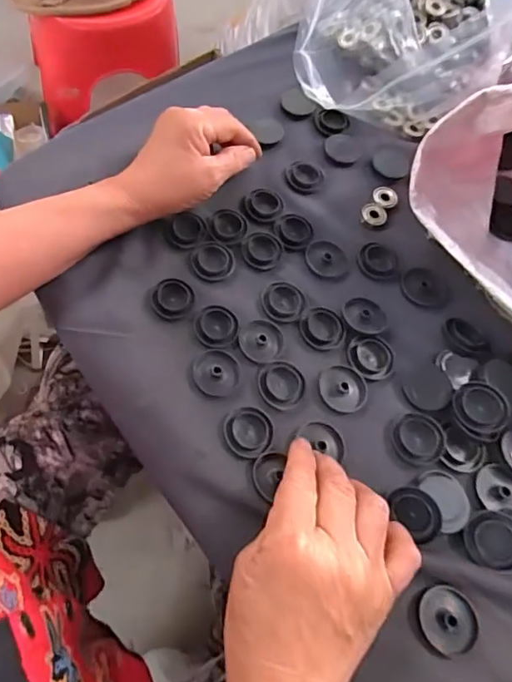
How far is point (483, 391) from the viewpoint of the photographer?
40.0cm

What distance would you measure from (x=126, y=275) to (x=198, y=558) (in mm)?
516

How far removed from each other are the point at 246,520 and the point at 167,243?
0.686ft

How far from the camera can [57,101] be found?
35.57 inches

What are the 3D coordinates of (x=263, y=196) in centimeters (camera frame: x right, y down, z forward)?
(0.3, -12.8, 44.0)

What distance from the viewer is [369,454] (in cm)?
39.8

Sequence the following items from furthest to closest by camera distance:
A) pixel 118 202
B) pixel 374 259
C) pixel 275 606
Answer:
1. pixel 374 259
2. pixel 118 202
3. pixel 275 606

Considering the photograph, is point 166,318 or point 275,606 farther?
point 166,318

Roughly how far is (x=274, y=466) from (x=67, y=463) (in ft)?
0.555

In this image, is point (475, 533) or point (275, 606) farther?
point (475, 533)

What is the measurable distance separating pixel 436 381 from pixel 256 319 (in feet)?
0.445

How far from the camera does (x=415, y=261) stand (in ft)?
1.475

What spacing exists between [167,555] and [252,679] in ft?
1.719

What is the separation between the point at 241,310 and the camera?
406 millimetres

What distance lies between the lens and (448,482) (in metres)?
0.389

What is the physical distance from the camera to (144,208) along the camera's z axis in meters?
0.375

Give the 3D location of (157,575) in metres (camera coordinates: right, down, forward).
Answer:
(-0.144, 0.308, 0.764)

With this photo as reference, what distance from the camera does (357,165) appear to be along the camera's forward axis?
47.5cm

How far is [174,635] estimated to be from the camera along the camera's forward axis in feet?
2.431

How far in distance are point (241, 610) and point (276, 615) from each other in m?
0.019

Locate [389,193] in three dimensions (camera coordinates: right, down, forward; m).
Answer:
(0.113, -0.137, 0.474)

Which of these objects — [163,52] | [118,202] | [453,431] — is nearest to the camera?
[118,202]

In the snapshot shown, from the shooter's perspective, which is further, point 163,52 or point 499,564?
point 163,52
